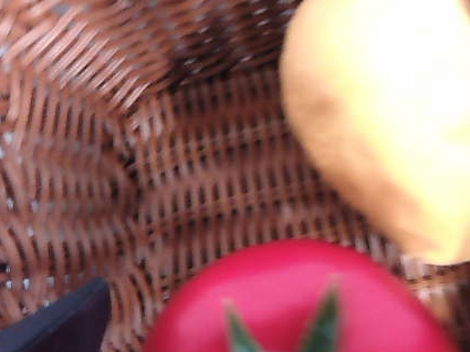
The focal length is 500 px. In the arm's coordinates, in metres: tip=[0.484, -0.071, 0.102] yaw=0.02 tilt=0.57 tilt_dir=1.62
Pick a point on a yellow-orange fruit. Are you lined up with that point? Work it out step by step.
Yellow-orange fruit: at (413, 102)
Where the gripper would land: (302, 289)
Gap right in the picture ≈ 0.030 m
Gap up in the picture ≈ 0.048 m
Picture right, in the arm's axes = (cos(yaw), sin(yaw)) = (cos(0.02), sin(0.02)) = (1.000, 0.020)
Picture up, in the arm's axes = (-sin(yaw), cos(yaw)) = (-0.020, 1.000)
Move = gap right × picture right + gap up × picture up = 0.030 × (1.000, 0.020) + 0.048 × (-0.020, 1.000) = (0.029, 0.049) m
New position = tip + move = (0.484, -0.071) + (0.029, 0.049) = (0.513, -0.022) m
Distance to move = √(0.029² + 0.049²) = 0.057 m
Lined up (within 0.02 m)? 0.057 ≥ 0.02, so no
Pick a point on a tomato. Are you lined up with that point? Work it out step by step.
Tomato: at (296, 345)
Where the gripper would land: (302, 289)
Gap right in the picture ≈ -0.001 m
Gap up in the picture ≈ -0.012 m
Picture right, in the arm's axes = (cos(yaw), sin(yaw)) = (cos(0.02), sin(0.02)) = (1.000, 0.020)
Picture up, in the arm's axes = (-sin(yaw), cos(yaw)) = (-0.020, 1.000)
Move = gap right × picture right + gap up × picture up = -0.001 × (1.000, 0.020) + (-0.012) × (-0.020, 1.000) = (-0.001, -0.012) m
New position = tip + move = (0.484, -0.071) + (-0.001, -0.012) = (0.483, -0.083) m
Distance to move = √((-0.001)² + (-0.012)²) = 0.012 m
Lined up (within 0.02 m)? 0.012 < 0.02, so yes
